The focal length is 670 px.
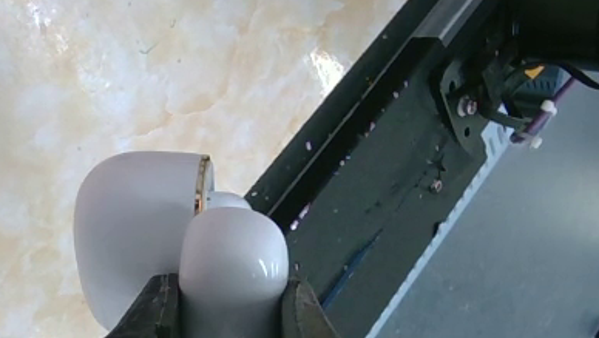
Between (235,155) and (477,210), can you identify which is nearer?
(235,155)

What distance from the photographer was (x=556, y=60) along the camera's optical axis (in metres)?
0.448

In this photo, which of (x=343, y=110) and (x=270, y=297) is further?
(x=343, y=110)

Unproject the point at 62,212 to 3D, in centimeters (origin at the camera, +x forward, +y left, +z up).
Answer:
(25.6, 9.4, -1.7)

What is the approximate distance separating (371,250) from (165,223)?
0.289 metres

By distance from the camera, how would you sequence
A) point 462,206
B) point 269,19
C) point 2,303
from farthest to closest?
point 462,206, point 269,19, point 2,303

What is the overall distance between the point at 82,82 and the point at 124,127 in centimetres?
2.7

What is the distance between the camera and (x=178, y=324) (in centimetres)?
12.8

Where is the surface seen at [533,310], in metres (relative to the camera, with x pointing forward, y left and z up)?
(0.636, -0.214, -0.132)

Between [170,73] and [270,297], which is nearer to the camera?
[270,297]

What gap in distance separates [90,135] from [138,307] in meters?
0.153

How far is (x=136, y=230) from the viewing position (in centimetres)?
13.8

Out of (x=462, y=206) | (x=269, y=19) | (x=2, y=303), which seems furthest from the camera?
(x=462, y=206)

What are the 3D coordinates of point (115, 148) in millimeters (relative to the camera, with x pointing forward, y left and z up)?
(268, 76, 8)

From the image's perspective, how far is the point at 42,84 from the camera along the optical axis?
239 millimetres

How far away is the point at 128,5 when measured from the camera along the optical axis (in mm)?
258

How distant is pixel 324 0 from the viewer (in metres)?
0.341

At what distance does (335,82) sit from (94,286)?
9.25 inches

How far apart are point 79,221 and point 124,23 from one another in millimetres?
137

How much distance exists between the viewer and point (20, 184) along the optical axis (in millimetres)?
241

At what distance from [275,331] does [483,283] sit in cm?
43.9

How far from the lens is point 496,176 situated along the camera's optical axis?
1.685 ft

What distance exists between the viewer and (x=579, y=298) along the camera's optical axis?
723mm
